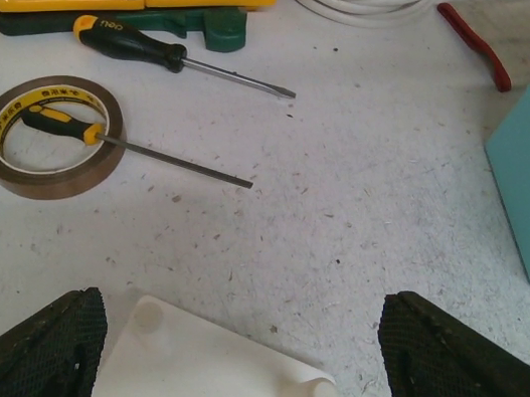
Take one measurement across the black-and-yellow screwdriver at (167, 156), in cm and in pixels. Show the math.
Physical size ≈ 18.1 cm
Opposite edges: (21, 111), (252, 182)
Apparent size = √((252 - 21)² + (182 - 111)²) = 242 px
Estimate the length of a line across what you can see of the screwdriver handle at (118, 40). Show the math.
Physical size ≈ 9.5 cm
Opposite edges: (73, 25), (182, 61)
Apparent size = √((182 - 73)² + (61 - 25)²) = 115 px
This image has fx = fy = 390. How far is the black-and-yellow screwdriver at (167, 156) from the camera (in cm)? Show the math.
Depth = focal length · physical size / apparent size = 390 · 18.1 / 242 = 29.2 cm
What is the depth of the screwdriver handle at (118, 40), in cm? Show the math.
Depth = focal length · physical size / apparent size = 390 · 9.5 / 115 = 32.2 cm
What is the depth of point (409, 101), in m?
0.355
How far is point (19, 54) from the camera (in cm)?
33.4
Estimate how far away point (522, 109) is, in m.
0.280
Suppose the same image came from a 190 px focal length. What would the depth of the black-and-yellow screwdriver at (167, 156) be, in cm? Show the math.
Depth = focal length · physical size / apparent size = 190 · 18.1 / 242 = 14.2 cm
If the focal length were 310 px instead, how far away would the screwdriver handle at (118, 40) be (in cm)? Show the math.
Depth = focal length · physical size / apparent size = 310 · 9.5 / 115 = 25.6 cm
